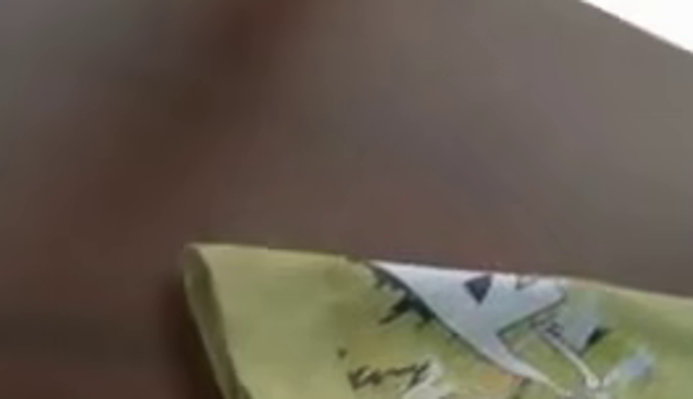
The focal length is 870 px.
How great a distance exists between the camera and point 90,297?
27.1 cm

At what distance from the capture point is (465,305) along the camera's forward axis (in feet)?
1.196

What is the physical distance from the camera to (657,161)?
25.29 inches

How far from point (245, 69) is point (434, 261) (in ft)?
0.410

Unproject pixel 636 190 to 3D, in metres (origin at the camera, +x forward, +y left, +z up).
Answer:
(0.590, -0.189, 0.005)

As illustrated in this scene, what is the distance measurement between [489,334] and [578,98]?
12.13 inches

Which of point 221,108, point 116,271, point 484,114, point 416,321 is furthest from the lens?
point 484,114

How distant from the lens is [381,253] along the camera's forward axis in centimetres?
38.0

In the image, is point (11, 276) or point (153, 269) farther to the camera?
point (153, 269)

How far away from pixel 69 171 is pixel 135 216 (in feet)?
0.092

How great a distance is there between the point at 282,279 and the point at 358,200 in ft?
0.316

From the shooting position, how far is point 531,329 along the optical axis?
15.32 inches

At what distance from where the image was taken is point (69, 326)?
0.851 feet

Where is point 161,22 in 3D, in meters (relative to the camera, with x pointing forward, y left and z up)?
(0.389, 0.085, 0.080)

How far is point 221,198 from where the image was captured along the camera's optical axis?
0.340 m

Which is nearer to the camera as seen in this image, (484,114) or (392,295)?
(392,295)

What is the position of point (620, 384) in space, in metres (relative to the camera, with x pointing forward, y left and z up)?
(0.410, -0.126, -0.086)

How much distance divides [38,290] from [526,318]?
21.8cm

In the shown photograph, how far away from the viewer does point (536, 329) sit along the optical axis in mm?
392

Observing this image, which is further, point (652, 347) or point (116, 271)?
point (652, 347)

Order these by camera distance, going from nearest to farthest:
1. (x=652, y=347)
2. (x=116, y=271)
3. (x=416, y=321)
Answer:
(x=116, y=271) → (x=416, y=321) → (x=652, y=347)

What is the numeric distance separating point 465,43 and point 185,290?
333 mm

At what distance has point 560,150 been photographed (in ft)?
1.824
